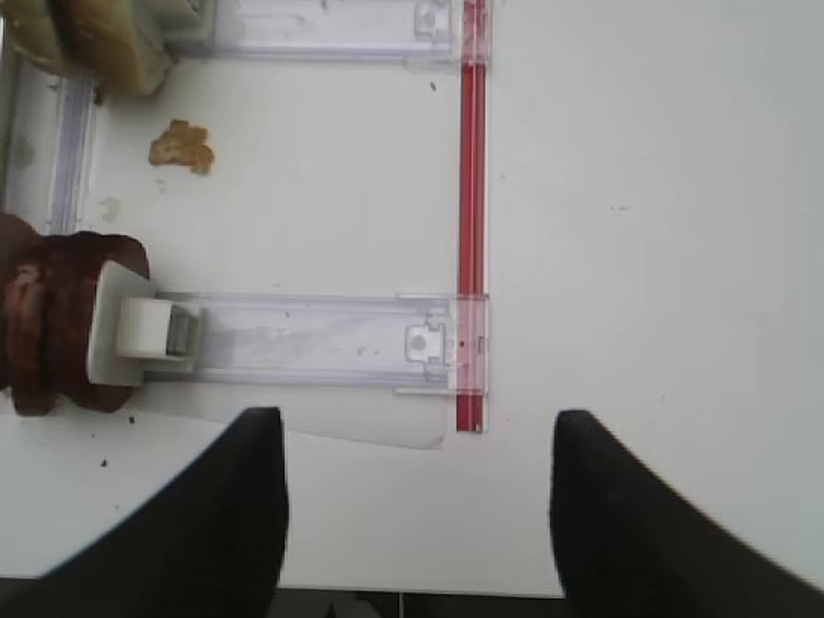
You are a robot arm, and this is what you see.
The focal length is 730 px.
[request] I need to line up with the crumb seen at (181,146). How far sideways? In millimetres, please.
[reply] 96 millimetres left
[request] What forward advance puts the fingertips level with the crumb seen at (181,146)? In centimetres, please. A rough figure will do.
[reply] 20 centimetres
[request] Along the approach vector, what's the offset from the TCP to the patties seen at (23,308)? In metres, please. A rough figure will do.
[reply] 0.11 metres
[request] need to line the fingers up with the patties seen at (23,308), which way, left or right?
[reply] left
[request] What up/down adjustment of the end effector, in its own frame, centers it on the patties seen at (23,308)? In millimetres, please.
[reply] 24 millimetres down
